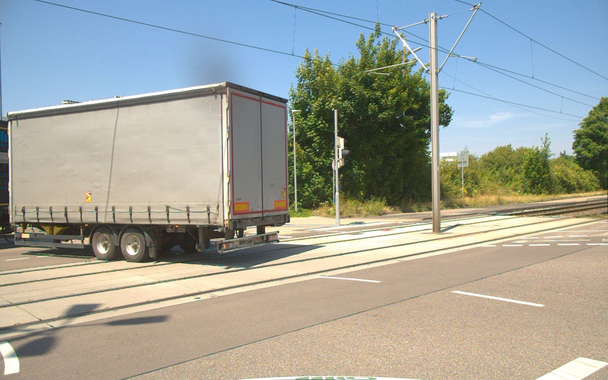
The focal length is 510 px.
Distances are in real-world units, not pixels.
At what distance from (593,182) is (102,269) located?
60398 mm

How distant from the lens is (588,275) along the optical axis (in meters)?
8.52

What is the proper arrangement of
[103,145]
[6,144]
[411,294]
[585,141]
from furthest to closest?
[585,141], [6,144], [103,145], [411,294]

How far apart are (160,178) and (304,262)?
3677 mm

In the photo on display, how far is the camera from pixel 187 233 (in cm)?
1304

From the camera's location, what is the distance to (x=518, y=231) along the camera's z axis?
56.4 ft

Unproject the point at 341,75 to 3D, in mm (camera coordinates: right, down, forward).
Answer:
(1887, -6215, 29923)

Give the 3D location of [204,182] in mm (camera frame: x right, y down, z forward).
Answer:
(-2221, -81, 10873)

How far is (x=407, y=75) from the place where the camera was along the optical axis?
29.7 metres

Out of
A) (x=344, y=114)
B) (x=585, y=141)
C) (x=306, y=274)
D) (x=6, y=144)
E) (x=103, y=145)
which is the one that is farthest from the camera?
(x=585, y=141)

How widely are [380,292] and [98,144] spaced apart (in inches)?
318

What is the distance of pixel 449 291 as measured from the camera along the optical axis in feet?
25.1

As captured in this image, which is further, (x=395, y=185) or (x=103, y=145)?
(x=395, y=185)

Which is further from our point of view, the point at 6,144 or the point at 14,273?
the point at 6,144

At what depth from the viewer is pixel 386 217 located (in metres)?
25.7

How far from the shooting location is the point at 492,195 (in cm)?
3989

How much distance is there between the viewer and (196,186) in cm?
1099

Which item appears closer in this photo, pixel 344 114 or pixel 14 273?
pixel 14 273

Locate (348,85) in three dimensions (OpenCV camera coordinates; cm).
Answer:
(221, -543, 2863)

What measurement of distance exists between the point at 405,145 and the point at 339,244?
1899cm

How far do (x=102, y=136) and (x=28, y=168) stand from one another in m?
2.96

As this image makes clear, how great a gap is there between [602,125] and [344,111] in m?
43.6

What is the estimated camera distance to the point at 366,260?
11.6 metres
